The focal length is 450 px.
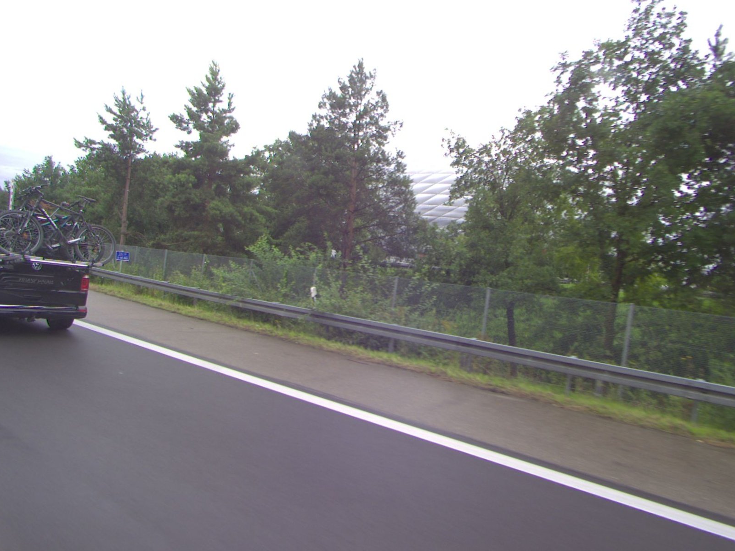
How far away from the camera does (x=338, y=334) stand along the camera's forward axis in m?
11.8

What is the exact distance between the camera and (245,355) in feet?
28.0

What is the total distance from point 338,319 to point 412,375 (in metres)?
3.08

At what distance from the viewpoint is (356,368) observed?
28.6ft

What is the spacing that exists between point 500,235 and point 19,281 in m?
17.0

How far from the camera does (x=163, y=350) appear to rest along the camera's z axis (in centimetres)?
794

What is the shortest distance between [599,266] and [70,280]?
1510cm

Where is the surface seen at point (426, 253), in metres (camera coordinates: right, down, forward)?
(2.34, -0.83, 17.76)

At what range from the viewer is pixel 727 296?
10.8 m

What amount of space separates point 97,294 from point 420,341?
614cm

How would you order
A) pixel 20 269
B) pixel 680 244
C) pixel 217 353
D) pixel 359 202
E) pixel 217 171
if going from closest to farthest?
pixel 20 269 < pixel 217 353 < pixel 680 244 < pixel 359 202 < pixel 217 171

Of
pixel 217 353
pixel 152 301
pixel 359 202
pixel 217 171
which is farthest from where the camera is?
pixel 217 171

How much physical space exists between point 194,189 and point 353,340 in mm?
15337

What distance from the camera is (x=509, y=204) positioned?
22.2m

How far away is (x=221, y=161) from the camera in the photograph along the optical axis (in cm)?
2381

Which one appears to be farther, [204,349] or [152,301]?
[152,301]

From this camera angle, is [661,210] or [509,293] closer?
[661,210]

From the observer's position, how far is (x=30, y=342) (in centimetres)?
682

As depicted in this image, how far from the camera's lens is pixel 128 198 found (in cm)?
2852

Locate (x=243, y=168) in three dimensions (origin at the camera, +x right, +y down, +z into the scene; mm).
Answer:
(-6413, -5294, 23807)

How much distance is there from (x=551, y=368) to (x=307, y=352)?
4.99m

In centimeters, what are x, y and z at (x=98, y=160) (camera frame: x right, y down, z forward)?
(-1585, -649, 2734)

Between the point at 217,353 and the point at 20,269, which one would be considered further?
the point at 217,353
